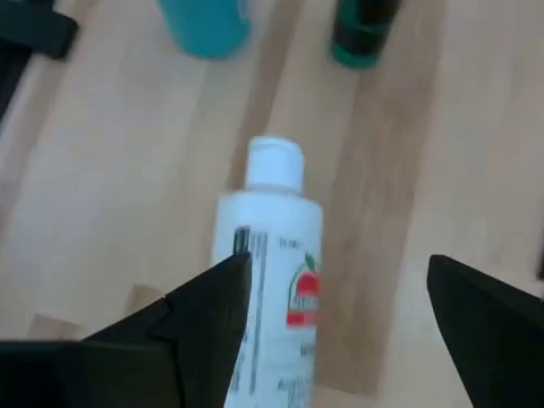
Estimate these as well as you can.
(1) Is the offset between the white bottle and the gripper's pointing line larger than 0.59 in?
Solution: yes
(2) To put the white bottle at pixel <269, 221> at the smaller teal bottle at pixel <209, 23>, which way in the frame must it move? Answer with up or down.
Solution: up
(3) Horizontally in the frame, is the hand to the right or left of the smaller teal bottle at pixel <209, 23>?
Solution: right
